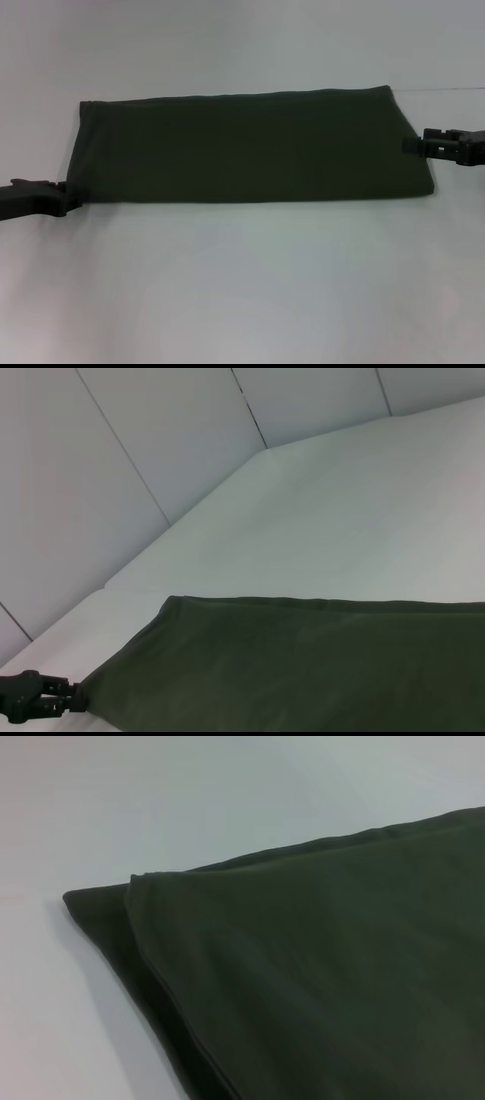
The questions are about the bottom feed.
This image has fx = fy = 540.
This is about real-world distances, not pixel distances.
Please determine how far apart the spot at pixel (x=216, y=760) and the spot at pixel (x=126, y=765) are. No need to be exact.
8 cm
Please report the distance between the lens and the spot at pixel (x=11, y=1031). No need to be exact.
23 cm
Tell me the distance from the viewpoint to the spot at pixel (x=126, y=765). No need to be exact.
43 cm
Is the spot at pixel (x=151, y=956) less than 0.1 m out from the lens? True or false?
False
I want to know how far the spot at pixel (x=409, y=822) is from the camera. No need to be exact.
43 cm
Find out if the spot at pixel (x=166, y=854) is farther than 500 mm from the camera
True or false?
False
